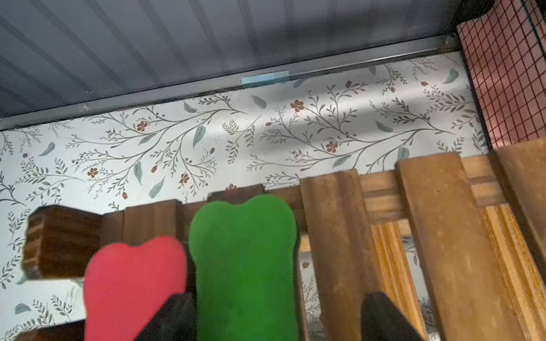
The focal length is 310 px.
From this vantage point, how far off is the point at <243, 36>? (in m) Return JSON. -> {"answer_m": 0.414}
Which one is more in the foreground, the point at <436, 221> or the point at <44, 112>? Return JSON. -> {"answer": "point at <436, 221>"}
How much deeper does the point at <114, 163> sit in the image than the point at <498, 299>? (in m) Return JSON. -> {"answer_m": 0.341}
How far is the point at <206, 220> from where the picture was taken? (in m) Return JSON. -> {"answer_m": 0.112}
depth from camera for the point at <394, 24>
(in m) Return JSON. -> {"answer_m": 0.421}
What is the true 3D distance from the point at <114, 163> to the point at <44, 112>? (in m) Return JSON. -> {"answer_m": 0.179}
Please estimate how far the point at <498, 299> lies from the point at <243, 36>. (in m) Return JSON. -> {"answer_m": 0.392}
